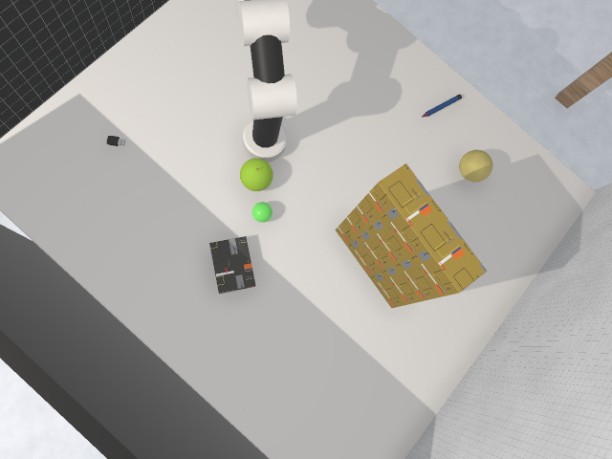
1. The ball located at <262, 211> farther than the spot at <374, 227> by, in inches? Answer in JSON.
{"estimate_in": 5.2}
2. The spot at <289, 65> farther than the box located at <232, 265> by, in inches? Answer in JSON.
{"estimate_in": 5.5}
3. The spot at <294, 69> farther than the spot at <368, 253> by, in inches? Answer in JSON.
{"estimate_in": 6.1}
4. What depth would a depth sensor at the camera report for the spot at <401, 295>, in inches? Answer in JSON.
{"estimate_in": 34.9}
5. how far apart the spot at <401, 295> and the box located at <232, 265>
Answer in inches. Answer in JSON.
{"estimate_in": 12.3}
6. Please report the distance between the lens and the spot at <603, 206>. Answer in inches. Answer in JSON.
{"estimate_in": 39.9}
